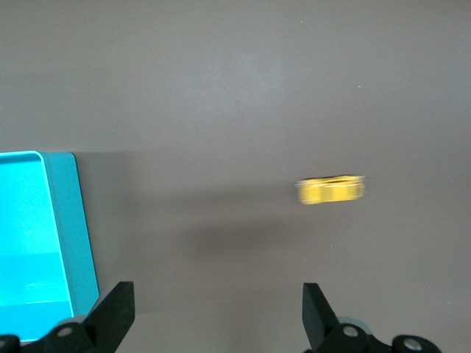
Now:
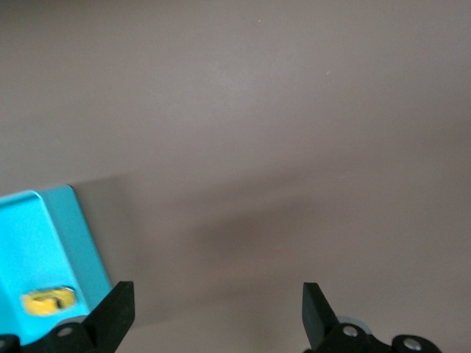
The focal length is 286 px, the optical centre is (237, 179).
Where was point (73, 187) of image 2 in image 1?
[76, 156]
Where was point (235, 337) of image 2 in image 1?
[216, 340]
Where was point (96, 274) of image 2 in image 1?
[83, 252]
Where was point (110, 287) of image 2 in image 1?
[94, 268]
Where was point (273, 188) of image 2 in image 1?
[283, 193]
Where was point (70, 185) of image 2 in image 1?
[72, 153]
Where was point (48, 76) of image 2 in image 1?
[71, 35]
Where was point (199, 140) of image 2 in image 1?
[217, 130]
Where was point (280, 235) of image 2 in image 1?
[281, 242]
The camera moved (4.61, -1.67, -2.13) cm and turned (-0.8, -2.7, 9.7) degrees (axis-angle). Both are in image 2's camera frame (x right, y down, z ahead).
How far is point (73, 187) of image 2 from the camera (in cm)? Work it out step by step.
Match in image 1: (76, 156)
Lens distortion: small
Without the rotation = (76, 156) rotated by (0.8, 2.7, -9.7) degrees = (91, 178)
Disparity in x = 91 - 73 = 18 px
Pixels from centre = 91 - 237 = -146 px
Depth = (focal length * move right - pixels from centre * move ahead) / disparity = (286 * 4.61 - (-146) * (-2.13)) / 18 = (1318.46 - 310.98) / 18 = 1007.48 / 18 = 56.0 cm
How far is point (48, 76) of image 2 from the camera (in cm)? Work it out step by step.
Match in image 1: (71, 35)
Lens distortion: small
Without the rotation = (71, 35) rotated by (0.8, 2.7, -9.7) degrees = (66, 62)
Disparity in x = 66 - 48 = 18 px
Pixels from centre = 66 - 237 = -171 px
Depth = (focal length * move right - pixels from centre * move ahead) / disparity = (286 * 4.61 - (-171) * (-2.13)) / 18 = (1318.46 - 364.23) / 18 = 954.23 / 18 = 53.0 cm
